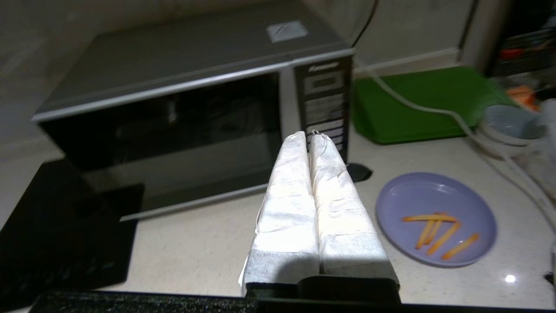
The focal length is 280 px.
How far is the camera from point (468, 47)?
0.896 m

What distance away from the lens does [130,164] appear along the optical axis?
1.590 ft

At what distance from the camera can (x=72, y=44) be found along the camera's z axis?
66.6cm

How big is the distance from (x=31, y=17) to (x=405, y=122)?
90.1 centimetres

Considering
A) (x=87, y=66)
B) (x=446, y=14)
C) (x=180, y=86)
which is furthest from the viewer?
(x=446, y=14)

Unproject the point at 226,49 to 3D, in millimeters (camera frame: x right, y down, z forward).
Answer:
(-90, -181, 465)

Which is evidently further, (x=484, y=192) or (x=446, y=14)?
(x=446, y=14)

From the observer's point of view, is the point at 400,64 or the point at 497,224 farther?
the point at 400,64

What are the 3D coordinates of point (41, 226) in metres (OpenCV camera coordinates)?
(-0.533, 0.153, 0.615)

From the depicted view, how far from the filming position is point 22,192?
71.5cm

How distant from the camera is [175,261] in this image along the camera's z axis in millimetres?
519

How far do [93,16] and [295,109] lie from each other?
0.555 metres

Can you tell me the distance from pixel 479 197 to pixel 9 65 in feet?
3.520

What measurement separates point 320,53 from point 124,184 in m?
0.412

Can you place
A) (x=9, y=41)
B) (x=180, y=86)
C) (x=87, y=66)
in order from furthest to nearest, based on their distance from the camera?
1. (x=9, y=41)
2. (x=87, y=66)
3. (x=180, y=86)

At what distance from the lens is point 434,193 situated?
21.45 inches

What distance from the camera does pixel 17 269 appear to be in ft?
1.776

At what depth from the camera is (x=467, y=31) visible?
861mm

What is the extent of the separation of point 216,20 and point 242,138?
0.928ft

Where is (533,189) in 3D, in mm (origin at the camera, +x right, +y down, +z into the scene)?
(489, 61, 533)

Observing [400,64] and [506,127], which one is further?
[400,64]

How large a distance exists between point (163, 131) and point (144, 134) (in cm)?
2.9

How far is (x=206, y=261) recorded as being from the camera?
51.3 centimetres
